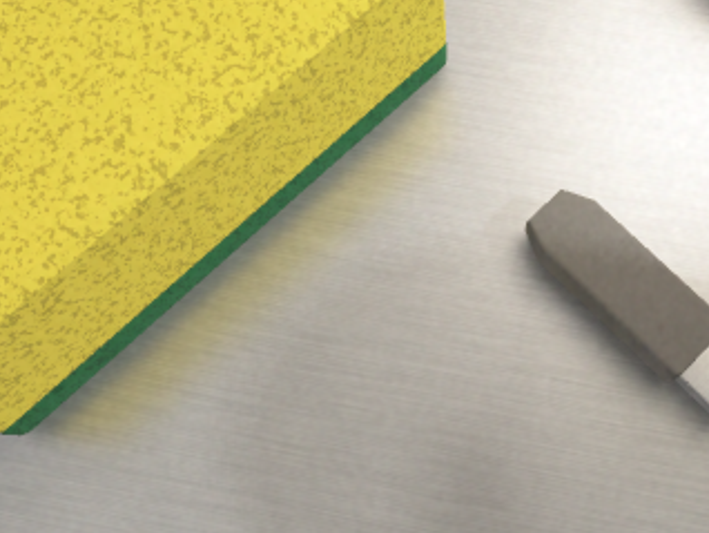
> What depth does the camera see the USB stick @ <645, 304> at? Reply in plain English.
Around 12.1 centimeters.
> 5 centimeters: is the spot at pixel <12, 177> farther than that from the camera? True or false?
True.
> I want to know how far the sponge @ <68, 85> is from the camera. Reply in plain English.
11.9 centimeters from the camera.
